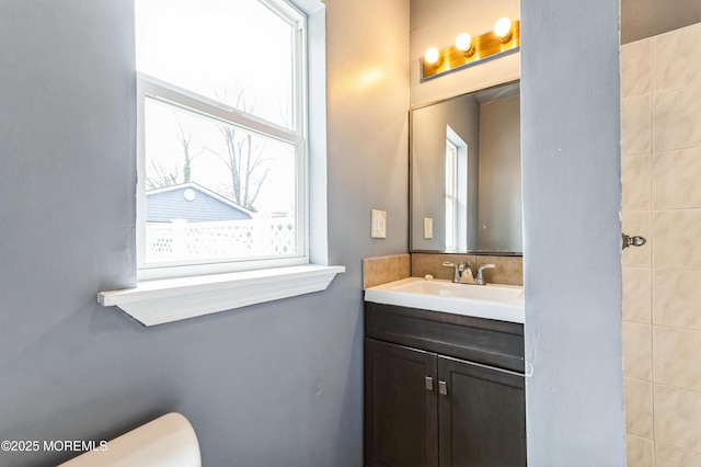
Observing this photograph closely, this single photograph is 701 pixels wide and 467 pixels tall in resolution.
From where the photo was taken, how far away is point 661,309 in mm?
1192

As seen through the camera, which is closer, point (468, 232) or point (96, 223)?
point (96, 223)

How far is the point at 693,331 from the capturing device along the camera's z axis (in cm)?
113

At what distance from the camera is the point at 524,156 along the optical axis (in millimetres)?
670

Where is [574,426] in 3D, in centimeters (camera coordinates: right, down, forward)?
(44, 38, 60)

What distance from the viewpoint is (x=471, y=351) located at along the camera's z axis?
45.2 inches

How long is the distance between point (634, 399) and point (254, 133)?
6.06ft

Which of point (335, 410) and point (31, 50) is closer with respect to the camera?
point (31, 50)

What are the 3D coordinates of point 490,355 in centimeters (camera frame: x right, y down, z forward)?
(51, 45, 111)

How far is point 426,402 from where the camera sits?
125 cm

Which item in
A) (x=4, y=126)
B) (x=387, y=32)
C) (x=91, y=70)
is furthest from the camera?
(x=387, y=32)

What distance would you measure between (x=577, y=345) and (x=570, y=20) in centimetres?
64

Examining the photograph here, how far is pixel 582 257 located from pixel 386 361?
99 centimetres

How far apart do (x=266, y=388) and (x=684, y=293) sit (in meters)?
1.58

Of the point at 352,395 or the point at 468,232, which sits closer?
the point at 352,395

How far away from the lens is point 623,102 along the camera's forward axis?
1.27m

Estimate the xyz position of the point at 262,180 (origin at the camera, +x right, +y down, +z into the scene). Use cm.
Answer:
(-33, -20, 112)

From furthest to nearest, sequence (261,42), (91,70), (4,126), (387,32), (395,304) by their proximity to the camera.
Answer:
(387,32) > (395,304) > (261,42) > (91,70) > (4,126)

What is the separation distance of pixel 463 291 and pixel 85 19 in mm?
1627

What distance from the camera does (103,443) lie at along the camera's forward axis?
59 cm

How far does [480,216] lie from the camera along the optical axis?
5.31ft

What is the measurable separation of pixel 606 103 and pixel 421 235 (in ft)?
4.14

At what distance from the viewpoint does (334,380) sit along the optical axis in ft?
4.12
